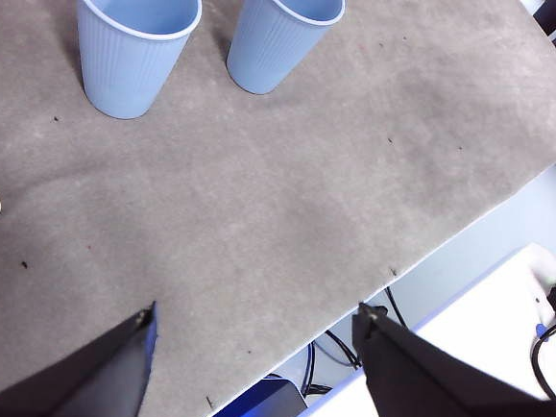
Question: Please report the left/right offset of the blue cup seen at (132, 38) from the gripper. [cm] Count right as positive.
Answer: -7.8

Question: Along the direction of approach, how far does the blue cup seen at (132, 38) lie ahead of the tips? [cm]
Answer: 18.5

Question: vertical offset, wrist-cam image, gripper line to the blue cup seen at (132, 38)
[cm] Positive means up.
Answer: 8.9

